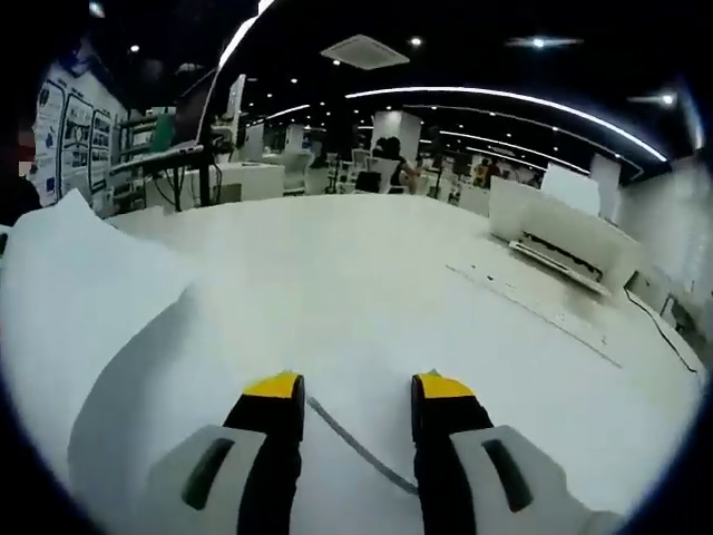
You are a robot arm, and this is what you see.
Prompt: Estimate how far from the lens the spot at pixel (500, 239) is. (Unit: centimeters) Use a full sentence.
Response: The spot at pixel (500, 239) lies at roughly 49.7 cm from the camera.

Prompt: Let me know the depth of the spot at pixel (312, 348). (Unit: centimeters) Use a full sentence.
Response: The range from the camera to the spot at pixel (312, 348) is 14.6 cm.

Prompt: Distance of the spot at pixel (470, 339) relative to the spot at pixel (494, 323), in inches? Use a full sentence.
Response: Between the spot at pixel (494, 323) and the spot at pixel (470, 339), the distance is 1.7 in.

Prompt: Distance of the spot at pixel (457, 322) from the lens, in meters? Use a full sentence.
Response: The spot at pixel (457, 322) is at a depth of 0.188 m.

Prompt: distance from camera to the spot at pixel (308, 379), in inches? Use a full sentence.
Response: The distance between the lens and the spot at pixel (308, 379) is 4.9 in.

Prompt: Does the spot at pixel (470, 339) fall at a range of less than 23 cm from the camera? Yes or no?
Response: Yes.

